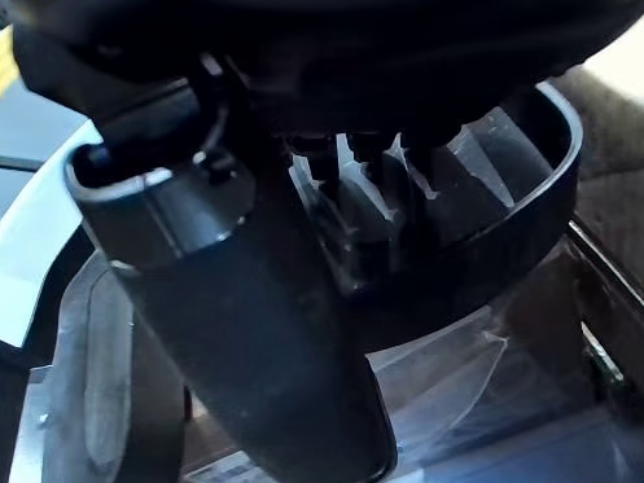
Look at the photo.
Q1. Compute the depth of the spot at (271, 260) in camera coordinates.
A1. 7 cm

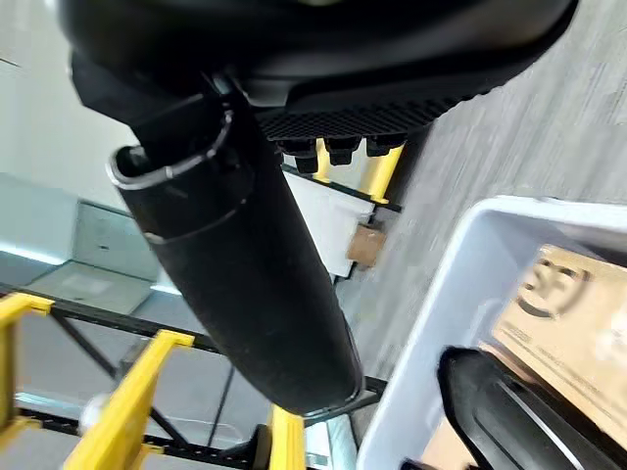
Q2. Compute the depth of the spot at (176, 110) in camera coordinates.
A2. 5 cm

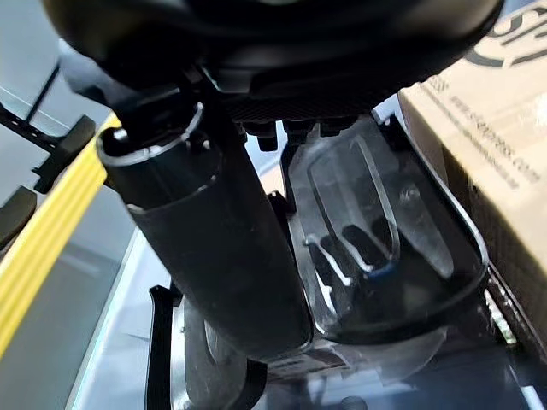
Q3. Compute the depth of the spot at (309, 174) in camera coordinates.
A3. 31 cm

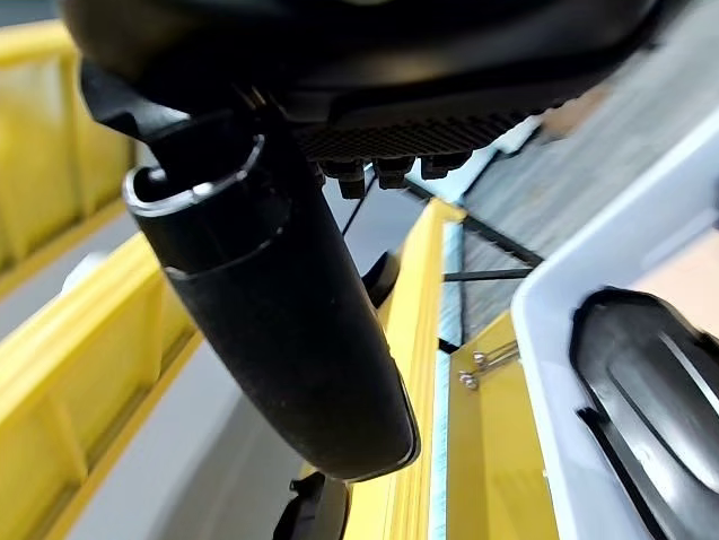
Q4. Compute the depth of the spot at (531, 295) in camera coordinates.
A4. 48 cm

